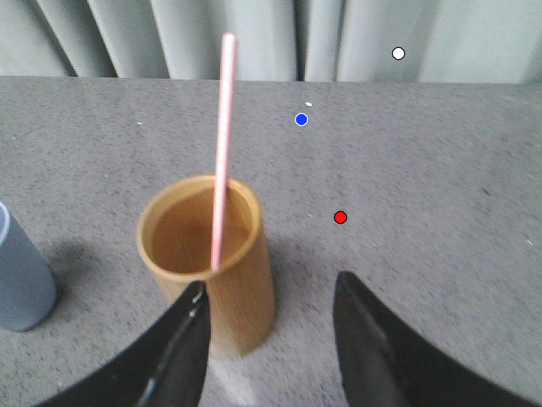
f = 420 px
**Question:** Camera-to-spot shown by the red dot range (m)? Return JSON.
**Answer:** {"answer_m": 0.421}

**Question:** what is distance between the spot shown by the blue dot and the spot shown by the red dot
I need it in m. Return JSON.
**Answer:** {"answer_m": 0.160}

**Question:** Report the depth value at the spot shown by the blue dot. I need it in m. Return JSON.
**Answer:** {"answer_m": 0.526}

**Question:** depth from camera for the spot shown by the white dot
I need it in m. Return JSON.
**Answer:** {"answer_m": 0.555}

